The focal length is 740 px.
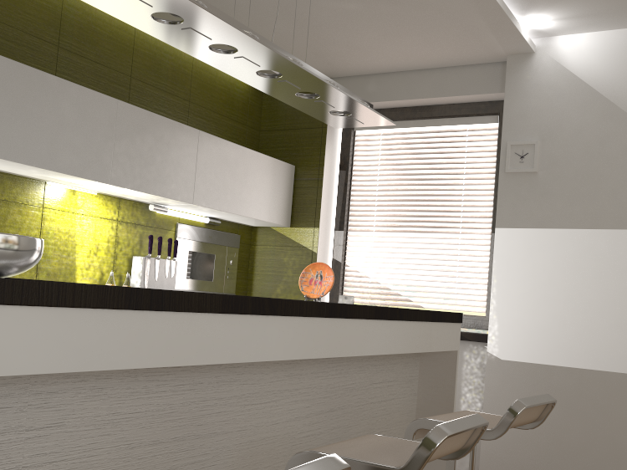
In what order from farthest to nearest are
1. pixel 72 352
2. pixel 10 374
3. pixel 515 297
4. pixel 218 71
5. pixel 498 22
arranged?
pixel 218 71 → pixel 515 297 → pixel 498 22 → pixel 72 352 → pixel 10 374

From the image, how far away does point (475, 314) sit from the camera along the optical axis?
49.2 ft

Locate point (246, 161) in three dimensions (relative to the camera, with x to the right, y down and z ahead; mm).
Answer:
(-425, -460, 4696)

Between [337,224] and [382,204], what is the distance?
1.15 feet

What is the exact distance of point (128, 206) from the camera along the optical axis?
428cm

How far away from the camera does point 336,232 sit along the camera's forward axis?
17.0 feet

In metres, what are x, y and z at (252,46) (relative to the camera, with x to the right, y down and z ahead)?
(-0.21, -0.64, 2.56)

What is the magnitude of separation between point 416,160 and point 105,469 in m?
13.2

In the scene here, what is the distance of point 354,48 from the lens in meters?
4.50

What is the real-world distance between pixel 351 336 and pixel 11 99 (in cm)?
178

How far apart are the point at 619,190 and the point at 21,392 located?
333 centimetres

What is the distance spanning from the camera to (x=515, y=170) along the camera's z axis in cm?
429

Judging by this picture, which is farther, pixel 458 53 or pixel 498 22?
pixel 458 53

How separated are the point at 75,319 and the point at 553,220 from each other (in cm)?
318

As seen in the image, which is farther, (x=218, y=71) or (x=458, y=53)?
(x=218, y=71)

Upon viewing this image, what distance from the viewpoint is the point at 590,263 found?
4.05m

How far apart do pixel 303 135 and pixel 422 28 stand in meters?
1.36

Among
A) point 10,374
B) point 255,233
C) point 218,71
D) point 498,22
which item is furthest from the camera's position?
point 255,233

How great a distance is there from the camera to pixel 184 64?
4.68 metres

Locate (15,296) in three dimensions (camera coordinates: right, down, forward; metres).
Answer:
(-0.60, 0.12, 1.48)

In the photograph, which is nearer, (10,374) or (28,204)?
(10,374)

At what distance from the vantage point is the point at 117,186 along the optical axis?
12.3ft

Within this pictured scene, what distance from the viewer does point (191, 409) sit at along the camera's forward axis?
7.52 ft
